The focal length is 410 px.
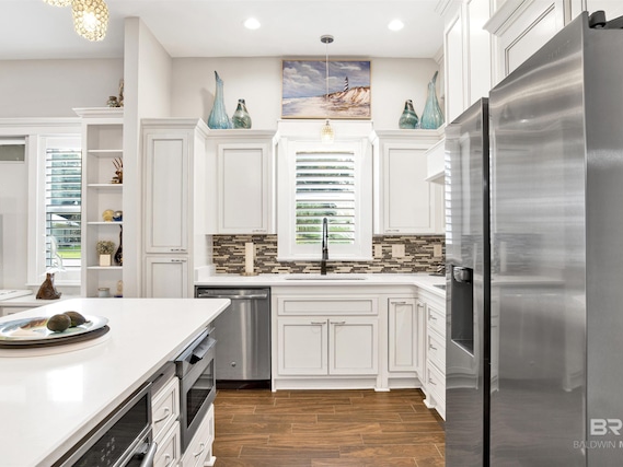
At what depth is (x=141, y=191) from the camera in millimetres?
3429

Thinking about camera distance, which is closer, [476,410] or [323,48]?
[476,410]

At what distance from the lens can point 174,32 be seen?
3612 millimetres

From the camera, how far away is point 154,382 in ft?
4.34

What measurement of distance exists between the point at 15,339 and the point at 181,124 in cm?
251

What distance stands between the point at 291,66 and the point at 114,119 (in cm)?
175

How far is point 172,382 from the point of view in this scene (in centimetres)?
146

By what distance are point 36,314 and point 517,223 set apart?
1.98 meters

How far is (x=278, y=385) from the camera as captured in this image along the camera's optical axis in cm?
343

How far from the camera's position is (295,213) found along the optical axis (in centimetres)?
406

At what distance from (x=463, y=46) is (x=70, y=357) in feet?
8.36

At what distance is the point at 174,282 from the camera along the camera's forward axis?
3426 millimetres

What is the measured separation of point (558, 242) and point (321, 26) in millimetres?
3288

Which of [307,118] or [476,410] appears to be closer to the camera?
[476,410]

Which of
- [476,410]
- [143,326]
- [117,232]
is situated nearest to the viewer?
[476,410]

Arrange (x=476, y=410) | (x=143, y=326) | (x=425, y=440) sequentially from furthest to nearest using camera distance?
(x=425, y=440)
(x=143, y=326)
(x=476, y=410)

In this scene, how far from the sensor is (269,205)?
382 centimetres

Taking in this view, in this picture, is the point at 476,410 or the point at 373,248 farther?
the point at 373,248

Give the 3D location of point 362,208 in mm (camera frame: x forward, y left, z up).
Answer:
(4025, -510, 250)

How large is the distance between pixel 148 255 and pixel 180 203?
51 cm

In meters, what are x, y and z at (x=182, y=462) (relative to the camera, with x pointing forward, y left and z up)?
(1.58, 0.50, -0.89)

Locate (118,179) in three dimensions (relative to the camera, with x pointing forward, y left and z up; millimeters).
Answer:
(3618, 1714, 477)

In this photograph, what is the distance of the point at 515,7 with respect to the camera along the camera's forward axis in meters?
1.49
